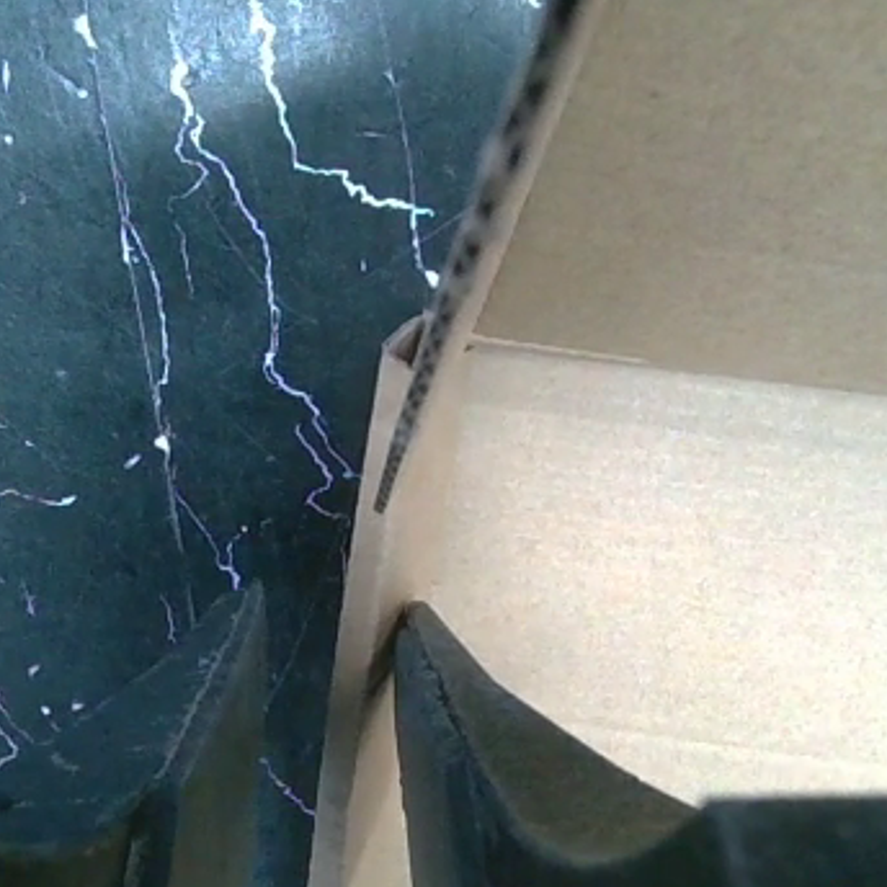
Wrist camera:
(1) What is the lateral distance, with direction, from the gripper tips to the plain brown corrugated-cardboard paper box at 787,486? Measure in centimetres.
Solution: 7.2 centimetres to the right or so.
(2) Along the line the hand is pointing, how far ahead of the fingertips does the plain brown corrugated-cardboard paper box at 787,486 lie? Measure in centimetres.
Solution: 1.9 centimetres in the pointing direction.
